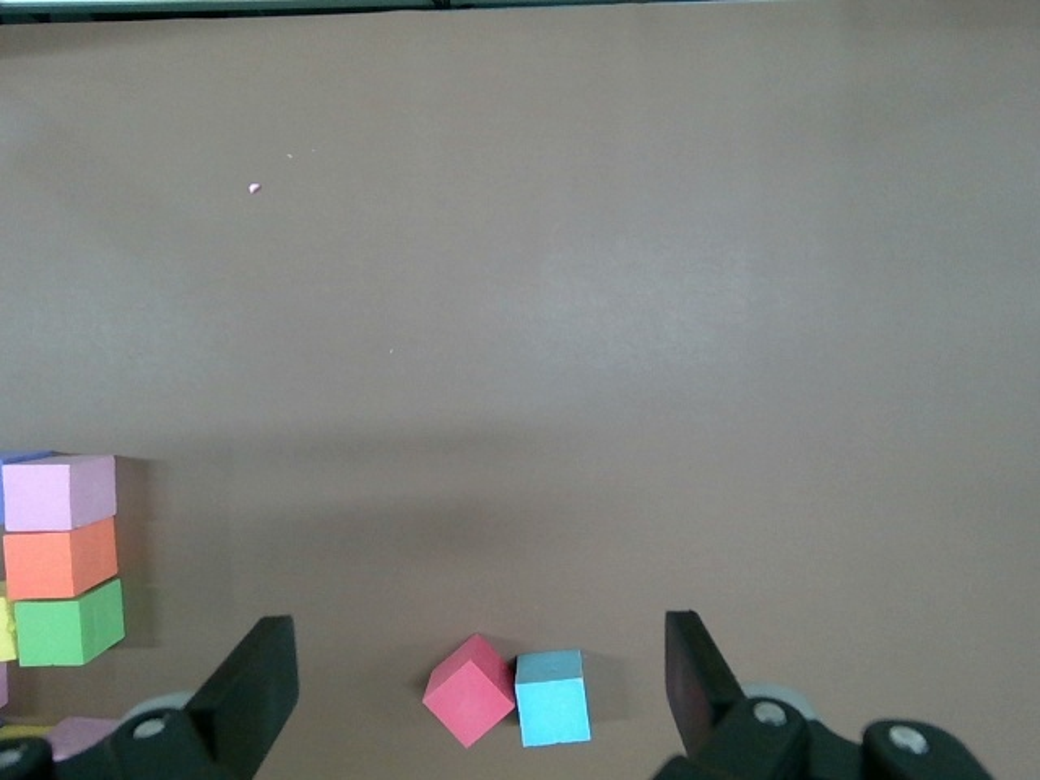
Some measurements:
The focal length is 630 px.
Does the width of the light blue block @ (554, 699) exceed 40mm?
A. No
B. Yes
B.
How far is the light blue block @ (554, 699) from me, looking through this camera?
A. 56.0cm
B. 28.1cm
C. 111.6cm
A.
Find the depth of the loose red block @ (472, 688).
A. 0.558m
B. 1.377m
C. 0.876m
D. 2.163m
A.
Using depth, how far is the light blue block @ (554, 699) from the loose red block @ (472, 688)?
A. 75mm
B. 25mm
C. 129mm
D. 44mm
A.
